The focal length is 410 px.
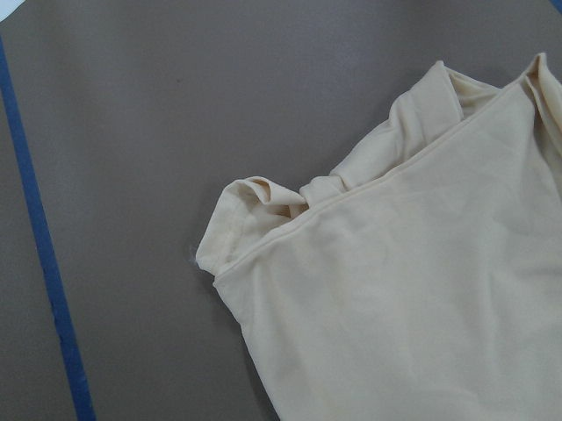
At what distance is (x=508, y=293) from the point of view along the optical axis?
0.236 m

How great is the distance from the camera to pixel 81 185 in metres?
0.276

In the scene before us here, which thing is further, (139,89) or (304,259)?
(139,89)

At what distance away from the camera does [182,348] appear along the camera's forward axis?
0.782ft

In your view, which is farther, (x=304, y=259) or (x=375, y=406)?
(x=304, y=259)

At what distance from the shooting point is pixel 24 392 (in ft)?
0.776

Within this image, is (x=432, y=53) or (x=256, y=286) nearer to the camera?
(x=256, y=286)

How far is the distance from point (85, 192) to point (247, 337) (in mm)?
145

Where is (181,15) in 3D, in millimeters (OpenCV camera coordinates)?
(-78, -153, 316)

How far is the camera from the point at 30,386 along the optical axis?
23.7 centimetres

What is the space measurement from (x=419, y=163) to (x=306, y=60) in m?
0.110

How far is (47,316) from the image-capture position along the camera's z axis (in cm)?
24.9

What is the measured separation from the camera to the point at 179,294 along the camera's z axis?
0.248m

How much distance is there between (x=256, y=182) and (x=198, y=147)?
0.050m

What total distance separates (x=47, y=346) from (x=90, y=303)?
0.112ft

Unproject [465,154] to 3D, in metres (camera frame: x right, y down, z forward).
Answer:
(0.119, -0.038, 0.264)

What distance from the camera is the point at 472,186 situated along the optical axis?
0.257 m

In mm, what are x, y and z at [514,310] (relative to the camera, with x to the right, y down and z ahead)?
(133, 56, 233)

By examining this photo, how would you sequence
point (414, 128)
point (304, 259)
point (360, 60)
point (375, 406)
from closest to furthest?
point (375, 406)
point (304, 259)
point (414, 128)
point (360, 60)

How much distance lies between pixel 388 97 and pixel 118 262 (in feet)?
0.688

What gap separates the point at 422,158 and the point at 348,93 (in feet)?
0.225

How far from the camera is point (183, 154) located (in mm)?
278

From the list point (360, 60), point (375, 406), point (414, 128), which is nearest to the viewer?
point (375, 406)
